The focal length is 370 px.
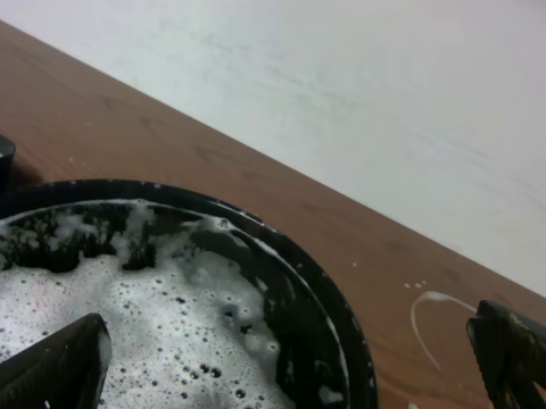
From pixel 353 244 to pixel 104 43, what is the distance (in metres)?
0.587

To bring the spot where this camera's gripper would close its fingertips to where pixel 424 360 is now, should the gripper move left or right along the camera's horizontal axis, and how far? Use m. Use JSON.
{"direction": "right", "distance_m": 0.151}

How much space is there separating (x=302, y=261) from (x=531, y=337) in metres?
0.335

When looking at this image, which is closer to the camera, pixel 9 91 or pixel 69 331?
pixel 69 331

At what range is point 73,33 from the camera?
0.709 metres

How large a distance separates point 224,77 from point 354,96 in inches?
8.78

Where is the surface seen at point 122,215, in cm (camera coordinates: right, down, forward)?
(-15.4, 1.1, 38.0)

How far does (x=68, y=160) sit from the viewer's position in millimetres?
439

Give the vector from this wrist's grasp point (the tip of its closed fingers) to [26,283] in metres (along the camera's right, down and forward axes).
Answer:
(-0.188, 0.026, 0.186)

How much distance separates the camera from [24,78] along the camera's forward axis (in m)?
0.575

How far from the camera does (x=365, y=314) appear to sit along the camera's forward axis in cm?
39.6

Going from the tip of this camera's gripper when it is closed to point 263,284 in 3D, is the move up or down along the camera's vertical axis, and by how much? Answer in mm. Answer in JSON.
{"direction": "down", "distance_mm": 46}

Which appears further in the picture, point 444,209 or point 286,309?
point 444,209

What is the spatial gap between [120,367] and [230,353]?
81 mm

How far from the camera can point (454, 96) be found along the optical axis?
1.718 ft

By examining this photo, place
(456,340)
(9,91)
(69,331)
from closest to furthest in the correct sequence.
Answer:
(69,331), (456,340), (9,91)

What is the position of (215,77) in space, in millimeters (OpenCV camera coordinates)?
(-98, -219, 637)

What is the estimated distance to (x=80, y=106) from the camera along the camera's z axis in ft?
1.852

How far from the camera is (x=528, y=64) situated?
48.0cm

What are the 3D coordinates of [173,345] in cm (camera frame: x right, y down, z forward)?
(-7.5, 10.8, 28.2)

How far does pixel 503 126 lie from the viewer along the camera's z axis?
51.7cm

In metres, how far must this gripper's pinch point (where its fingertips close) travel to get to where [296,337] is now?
0.247

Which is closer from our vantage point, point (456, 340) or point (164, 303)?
point (164, 303)

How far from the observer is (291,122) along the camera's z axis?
620mm

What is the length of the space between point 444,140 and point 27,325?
55.0cm

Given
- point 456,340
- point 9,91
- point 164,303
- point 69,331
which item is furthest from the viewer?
point 9,91

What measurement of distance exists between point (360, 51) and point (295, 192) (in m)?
0.231
